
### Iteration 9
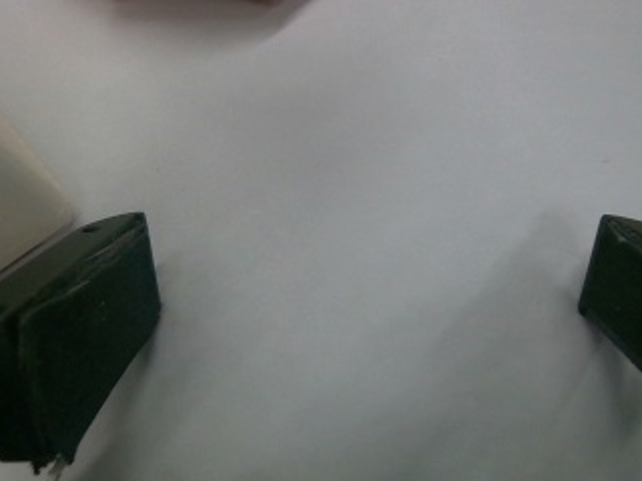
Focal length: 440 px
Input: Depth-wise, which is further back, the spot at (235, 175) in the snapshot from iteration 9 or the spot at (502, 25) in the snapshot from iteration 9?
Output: the spot at (502, 25) in the snapshot from iteration 9
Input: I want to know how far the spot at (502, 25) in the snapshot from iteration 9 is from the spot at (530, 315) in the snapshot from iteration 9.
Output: approximately 91 mm

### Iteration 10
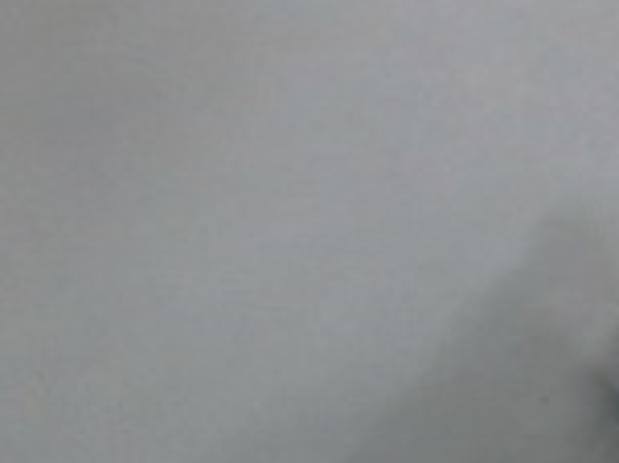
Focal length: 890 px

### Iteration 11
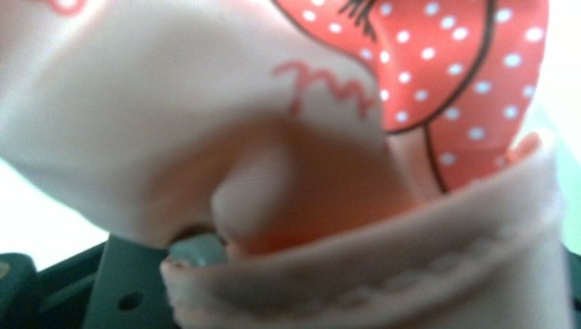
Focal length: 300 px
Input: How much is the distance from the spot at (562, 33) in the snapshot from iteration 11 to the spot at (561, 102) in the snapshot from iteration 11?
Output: approximately 69 mm
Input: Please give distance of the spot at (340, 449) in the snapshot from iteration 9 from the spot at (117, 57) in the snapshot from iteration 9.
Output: approximately 119 mm
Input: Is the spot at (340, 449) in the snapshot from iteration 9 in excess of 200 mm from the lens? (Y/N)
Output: N
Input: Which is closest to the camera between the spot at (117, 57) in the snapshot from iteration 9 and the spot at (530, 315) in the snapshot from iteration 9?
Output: the spot at (530, 315) in the snapshot from iteration 9
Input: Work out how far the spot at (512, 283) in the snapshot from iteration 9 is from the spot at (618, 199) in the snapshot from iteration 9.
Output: approximately 39 mm
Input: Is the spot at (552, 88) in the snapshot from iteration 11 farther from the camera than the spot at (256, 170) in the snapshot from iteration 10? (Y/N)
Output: Y
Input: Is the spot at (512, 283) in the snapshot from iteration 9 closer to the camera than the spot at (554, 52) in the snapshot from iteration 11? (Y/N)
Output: Y
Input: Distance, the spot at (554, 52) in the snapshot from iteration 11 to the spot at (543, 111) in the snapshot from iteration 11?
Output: approximately 60 mm
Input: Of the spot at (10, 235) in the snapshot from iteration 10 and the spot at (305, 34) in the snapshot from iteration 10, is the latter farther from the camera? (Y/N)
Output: Y
